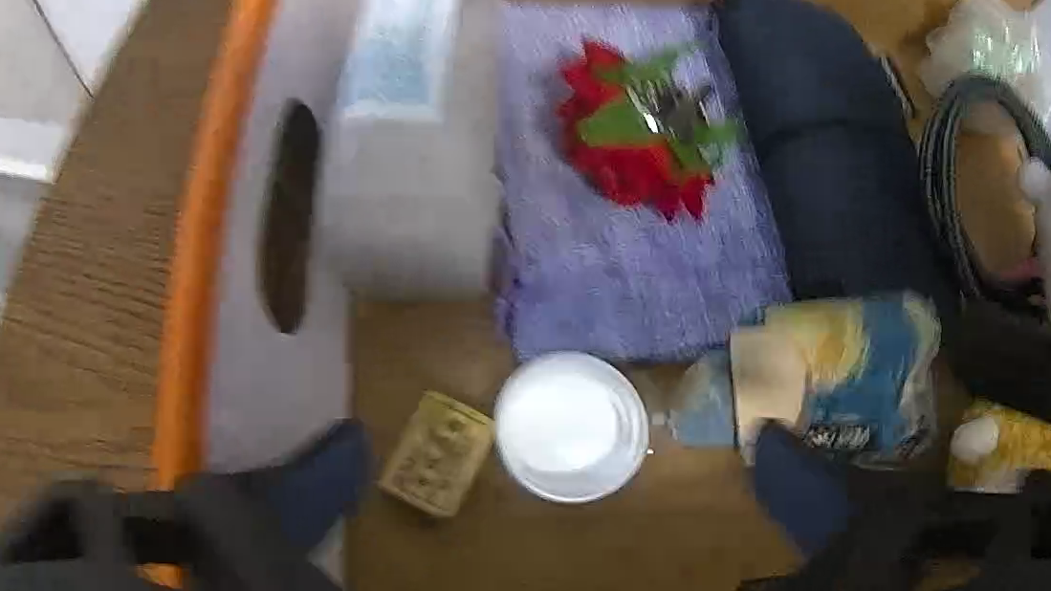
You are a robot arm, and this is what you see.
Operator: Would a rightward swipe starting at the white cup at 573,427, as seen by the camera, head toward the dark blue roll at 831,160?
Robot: Yes.
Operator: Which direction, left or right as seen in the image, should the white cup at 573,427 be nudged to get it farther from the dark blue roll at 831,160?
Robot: Left.
